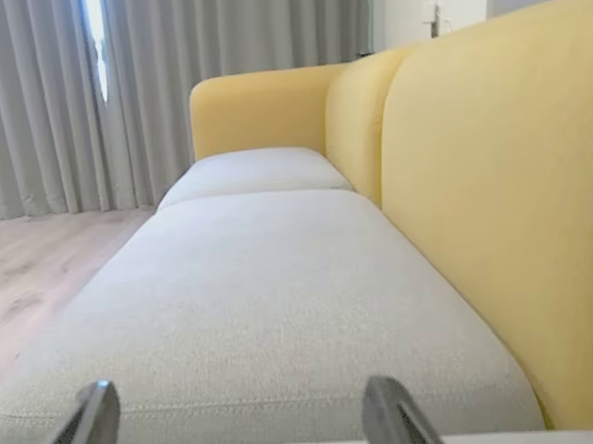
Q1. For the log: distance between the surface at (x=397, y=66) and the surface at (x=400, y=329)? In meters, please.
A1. Approximately 1.06 m

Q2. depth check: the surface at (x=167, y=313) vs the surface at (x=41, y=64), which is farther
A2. The surface at (x=41, y=64)

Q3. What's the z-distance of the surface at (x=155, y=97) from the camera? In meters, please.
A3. Approximately 3.56 m

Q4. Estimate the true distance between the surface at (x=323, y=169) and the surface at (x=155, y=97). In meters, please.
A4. Approximately 1.91 m

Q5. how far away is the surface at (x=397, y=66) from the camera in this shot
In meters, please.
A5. Approximately 1.58 m

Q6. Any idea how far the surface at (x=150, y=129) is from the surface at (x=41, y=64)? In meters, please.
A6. Approximately 0.69 m

